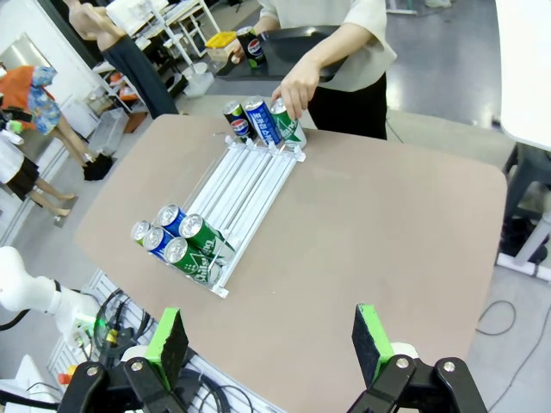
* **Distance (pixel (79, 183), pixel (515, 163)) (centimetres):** 385.1
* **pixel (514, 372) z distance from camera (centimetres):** 94.5
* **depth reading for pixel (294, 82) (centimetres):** 59.3
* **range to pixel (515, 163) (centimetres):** 128.0
